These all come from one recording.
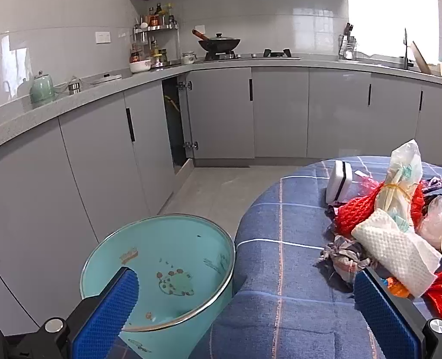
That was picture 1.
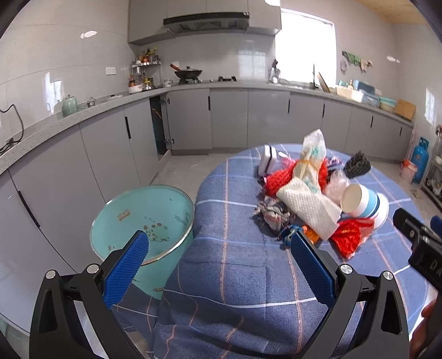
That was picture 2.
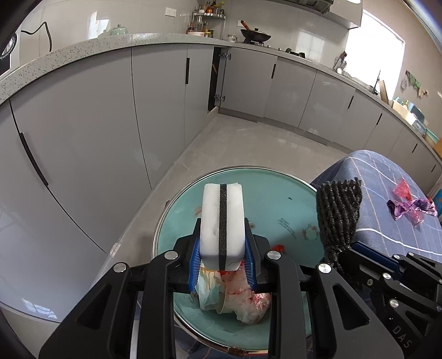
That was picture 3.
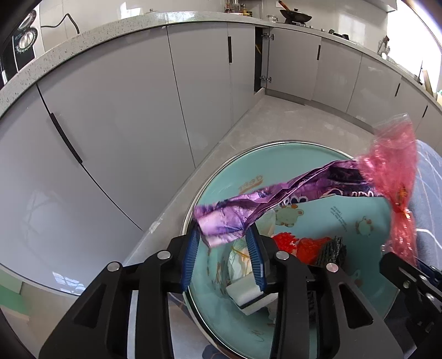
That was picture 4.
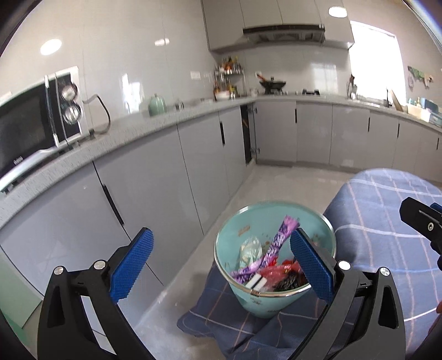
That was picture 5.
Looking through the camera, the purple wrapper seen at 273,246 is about 33.3 cm away.
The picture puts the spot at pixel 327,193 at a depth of 133.8 cm.
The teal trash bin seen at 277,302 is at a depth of 21.2 cm.
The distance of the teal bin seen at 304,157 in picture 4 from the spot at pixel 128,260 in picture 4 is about 74.1 cm.
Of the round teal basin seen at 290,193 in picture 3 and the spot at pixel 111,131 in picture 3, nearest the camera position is the round teal basin seen at 290,193 in picture 3.
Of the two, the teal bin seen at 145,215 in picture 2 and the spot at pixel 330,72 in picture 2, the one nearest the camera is the teal bin seen at 145,215 in picture 2.
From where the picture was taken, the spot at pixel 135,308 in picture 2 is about 32.1 cm away.
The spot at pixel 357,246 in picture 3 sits 10.2 cm from the camera.
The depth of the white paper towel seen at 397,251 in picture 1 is 21.8 cm.
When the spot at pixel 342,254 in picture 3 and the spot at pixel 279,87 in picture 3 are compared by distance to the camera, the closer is the spot at pixel 342,254 in picture 3.
